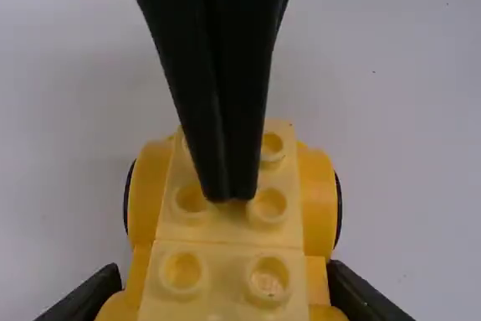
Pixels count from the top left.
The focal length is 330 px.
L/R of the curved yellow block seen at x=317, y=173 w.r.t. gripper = right
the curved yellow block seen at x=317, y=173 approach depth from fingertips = 0.9cm
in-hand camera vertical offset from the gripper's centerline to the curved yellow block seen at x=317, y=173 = up: 3.1cm
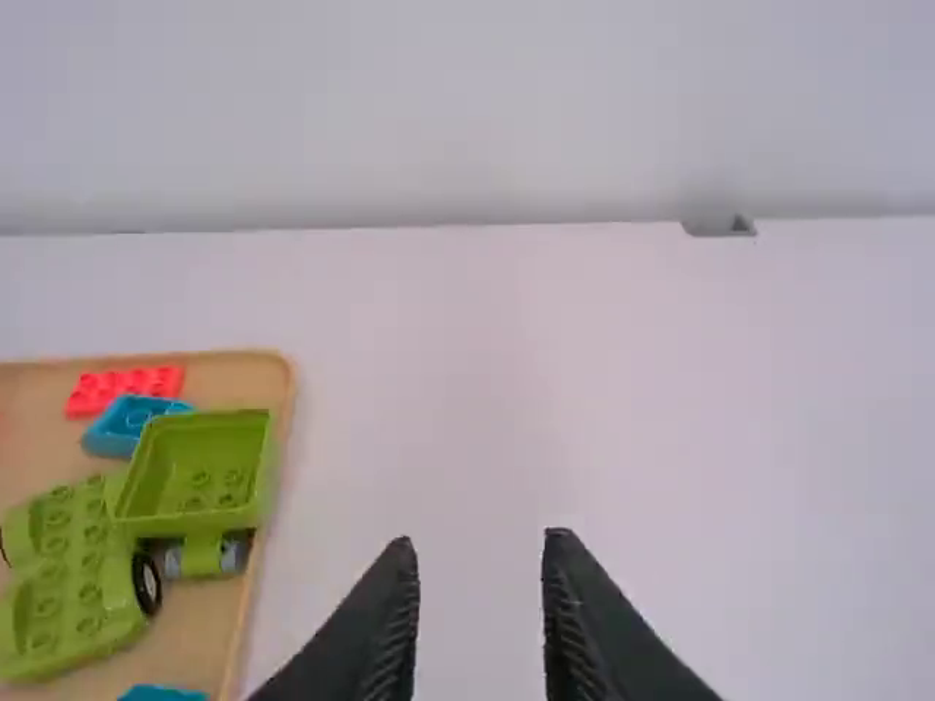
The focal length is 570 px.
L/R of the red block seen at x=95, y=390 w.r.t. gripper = left
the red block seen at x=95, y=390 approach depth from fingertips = 24.4cm
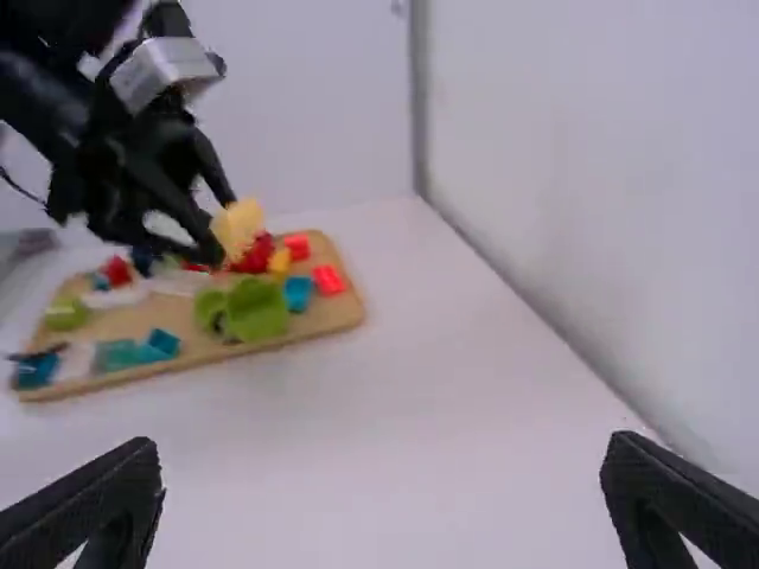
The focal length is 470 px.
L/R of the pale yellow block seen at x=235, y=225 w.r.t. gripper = left
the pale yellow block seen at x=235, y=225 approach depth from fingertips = 20.8cm
